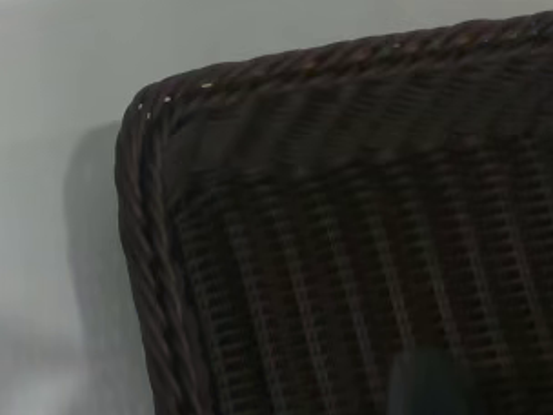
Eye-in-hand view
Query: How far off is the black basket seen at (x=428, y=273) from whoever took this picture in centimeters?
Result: 49.9
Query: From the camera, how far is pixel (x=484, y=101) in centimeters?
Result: 48.0
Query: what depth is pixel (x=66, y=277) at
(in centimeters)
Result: 47.3
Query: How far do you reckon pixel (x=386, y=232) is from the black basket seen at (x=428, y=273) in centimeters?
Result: 2.6
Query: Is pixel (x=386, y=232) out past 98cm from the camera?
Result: no
